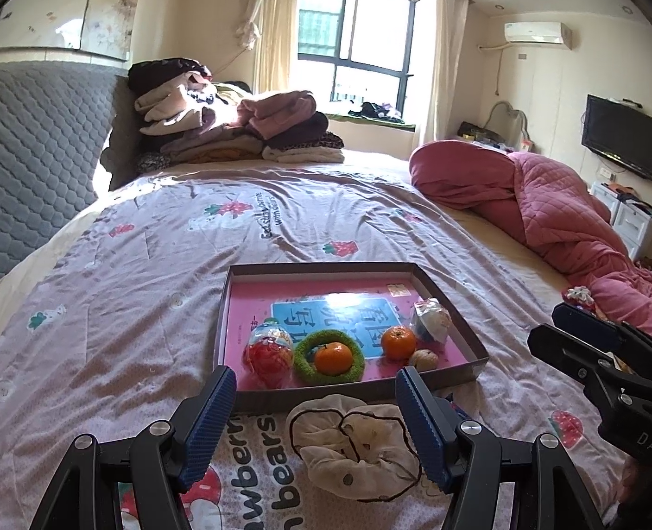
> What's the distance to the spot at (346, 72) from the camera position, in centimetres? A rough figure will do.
298cm
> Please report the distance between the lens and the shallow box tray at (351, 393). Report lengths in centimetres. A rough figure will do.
25cm
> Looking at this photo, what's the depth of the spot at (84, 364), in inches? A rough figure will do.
9in
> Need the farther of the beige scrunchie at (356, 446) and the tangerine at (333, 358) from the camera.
The tangerine
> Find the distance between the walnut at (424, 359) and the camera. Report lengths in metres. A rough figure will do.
0.28m
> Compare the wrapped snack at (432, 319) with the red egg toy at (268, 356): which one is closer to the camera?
The red egg toy
